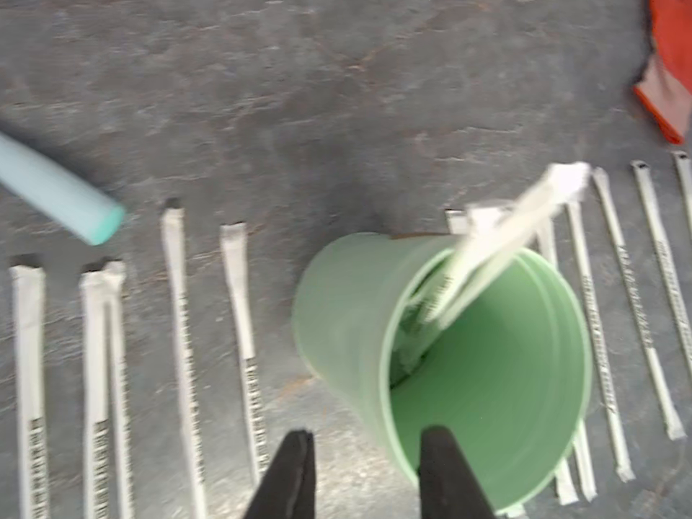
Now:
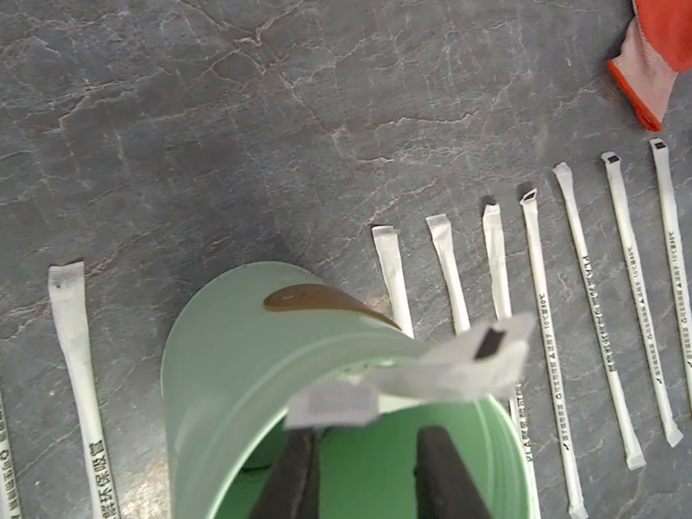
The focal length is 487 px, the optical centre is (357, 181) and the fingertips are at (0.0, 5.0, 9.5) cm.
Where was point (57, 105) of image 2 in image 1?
[230, 111]
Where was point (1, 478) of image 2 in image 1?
[185, 378]
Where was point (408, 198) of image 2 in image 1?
[474, 190]
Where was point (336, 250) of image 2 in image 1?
[420, 227]
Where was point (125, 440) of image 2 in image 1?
[267, 361]
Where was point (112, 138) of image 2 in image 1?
[264, 135]
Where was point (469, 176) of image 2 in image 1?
[522, 175]
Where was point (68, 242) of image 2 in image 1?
[234, 208]
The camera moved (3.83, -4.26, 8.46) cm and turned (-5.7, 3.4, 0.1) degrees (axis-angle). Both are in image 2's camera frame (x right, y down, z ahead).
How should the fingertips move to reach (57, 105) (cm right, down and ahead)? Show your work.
In image 1: (230, 111)
Lens distortion: small
Corrected for the turn = (230, 111) rotated by (5.7, -3.4, -0.1) degrees = (196, 59)
Disparity in x = 196 - 57 = 139 px
Pixels from centre = 196 - 357 = -161 px
Depth = (focal length · move right - pixels from centre · move ahead) / disparity = (487 · 3.83 - (-161) · 8.46) / 139 = (1865.21 - (-1362.06)) / 139 = 3227.27 / 139 = 23.2 cm
Right of the camera ≈ -14.4 cm
Down from the camera ≈ -3.4 cm
Offset = (right, down, depth) - fingertips = (-14.4, -3.4, 23.2) - (0.0, 5.0, 9.5) = (-14.4, -8.4, 13.7) cm
Between the fingers? no
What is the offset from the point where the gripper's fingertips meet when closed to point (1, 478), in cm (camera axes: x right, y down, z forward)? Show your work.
In image 1: (185, 378)
Lens distortion: small
Corrected for the turn = (185, 378) rotated by (5.7, -3.4, -0.1) degrees = (159, 328)
Disparity in x = 159 - 1 = 158 px
Pixels from centre = 159 - 357 = -198 px
Depth = (focal length · move right - pixels from centre · move ahead) / disparity = (487 · 3.83 - (-198) · 8.46) / 158 = (1865.21 - (-1675.08)) / 158 = 3540.29 / 158 = 22.4 cm
Right of the camera ≈ -16.4 cm
Down from the camera ≈ 12.8 cm
Offset = (right, down, depth) - fingertips = (-16.4, 12.8, 22.4) - (0.0, 5.0, 9.5) = (-16.4, 7.8, 12.9) cm
Between the fingers? no
